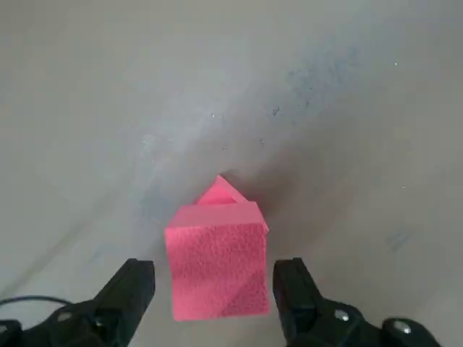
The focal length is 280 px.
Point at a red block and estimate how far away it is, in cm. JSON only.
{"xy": [215, 238], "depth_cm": 16.4}
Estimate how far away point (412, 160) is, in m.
0.287
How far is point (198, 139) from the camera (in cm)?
27.8
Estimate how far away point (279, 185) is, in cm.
28.5
